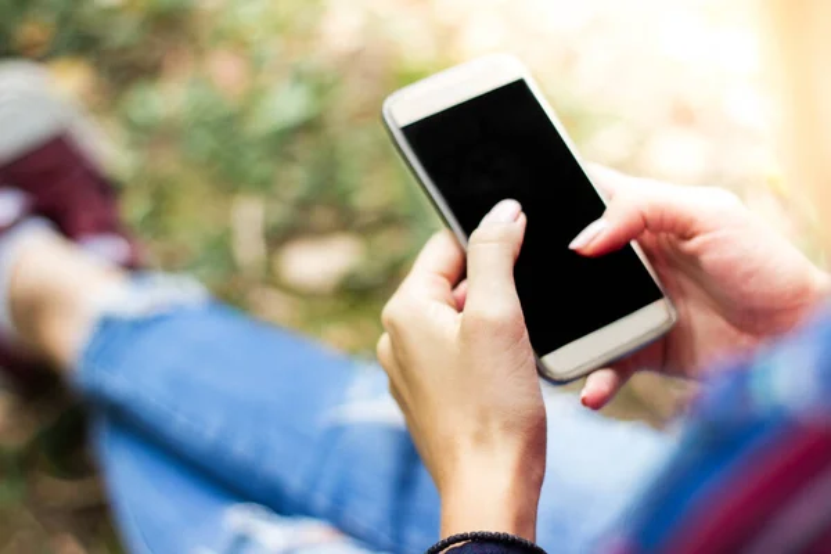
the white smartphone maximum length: 14.0 cm
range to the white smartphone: 51.9 cm
